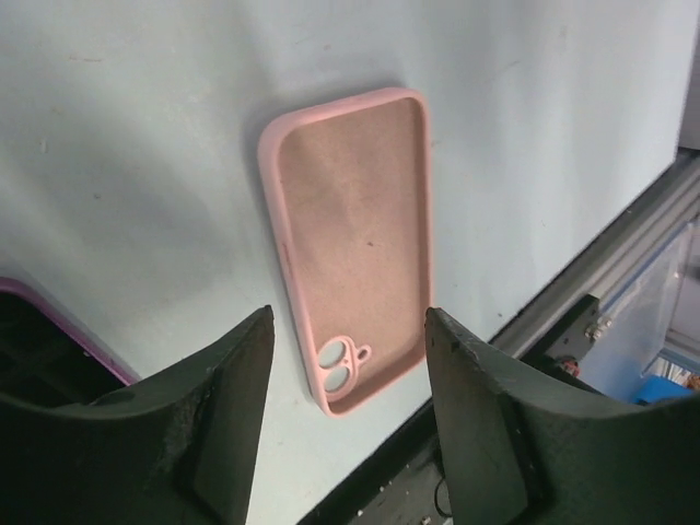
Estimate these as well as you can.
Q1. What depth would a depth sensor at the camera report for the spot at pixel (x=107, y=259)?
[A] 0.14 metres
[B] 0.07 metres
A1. [A]

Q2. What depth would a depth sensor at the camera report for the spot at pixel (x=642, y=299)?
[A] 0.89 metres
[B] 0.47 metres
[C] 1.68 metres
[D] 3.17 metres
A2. [B]

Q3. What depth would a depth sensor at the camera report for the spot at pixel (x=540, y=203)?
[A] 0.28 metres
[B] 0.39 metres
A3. [A]

